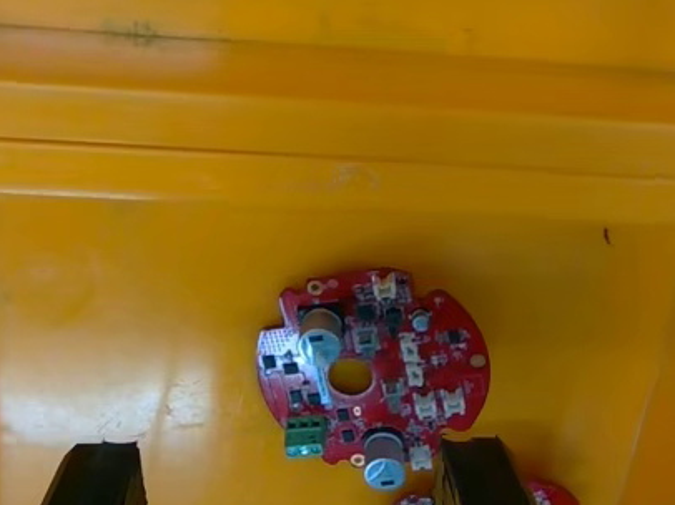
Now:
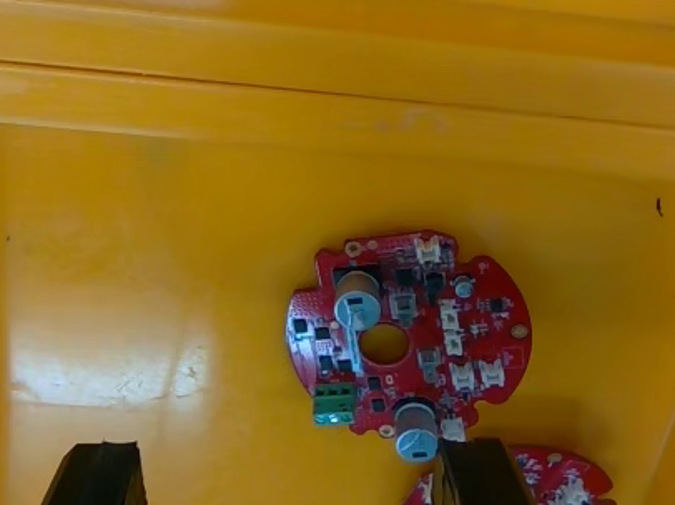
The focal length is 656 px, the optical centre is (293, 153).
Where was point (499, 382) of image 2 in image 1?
[460, 411]
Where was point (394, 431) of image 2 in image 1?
[364, 460]
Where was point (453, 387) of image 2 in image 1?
[416, 417]
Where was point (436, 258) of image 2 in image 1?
[393, 294]
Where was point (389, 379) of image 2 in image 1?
[357, 410]
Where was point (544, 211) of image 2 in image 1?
[496, 245]
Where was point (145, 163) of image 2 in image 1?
[115, 213]
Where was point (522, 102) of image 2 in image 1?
[449, 155]
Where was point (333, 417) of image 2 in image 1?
[303, 449]
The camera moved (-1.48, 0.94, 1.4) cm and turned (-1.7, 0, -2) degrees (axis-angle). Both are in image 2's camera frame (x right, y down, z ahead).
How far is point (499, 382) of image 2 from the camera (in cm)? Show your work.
Same point in image 1: (460, 411)
Lens distortion: small
Corrected for the turn = (460, 411) rotated by (1.7, 0, 2) degrees = (449, 394)
Parallax in x = 449 - 499 = -50 px
Pixels from centre = 449 - 293 = 156 px
Depth = (focal length * move right - pixels from centre * move ahead) / parallax = (656 * (-1.48) - 156 * 1.4) / (-50) = (-970.88 - 218.4) / (-50) = -1189.28 / (-50) = 23.8 cm
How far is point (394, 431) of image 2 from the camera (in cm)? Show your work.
Same point in image 1: (364, 460)
Lens distortion: small
Corrected for the turn = (364, 460) rotated by (1.7, 0, 2) degrees = (353, 439)
Parallax in x = 353 - 394 = -41 px
Pixels from centre = 353 - 293 = 60 px
Depth = (focal length * move right - pixels from centre * move ahead) / parallax = (656 * (-1.48) - 60 * 1.4) / (-41) = (-970.88 - 84) / (-41) = -1054.88 / (-41) = 25.7 cm
